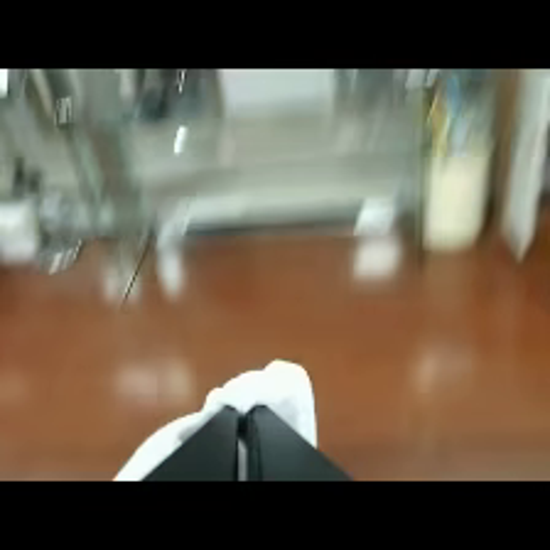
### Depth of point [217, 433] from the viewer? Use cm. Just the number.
16.5

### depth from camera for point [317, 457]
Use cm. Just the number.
14.2

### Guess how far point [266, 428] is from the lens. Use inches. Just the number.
6.6

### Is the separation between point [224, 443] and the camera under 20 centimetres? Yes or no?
Yes.

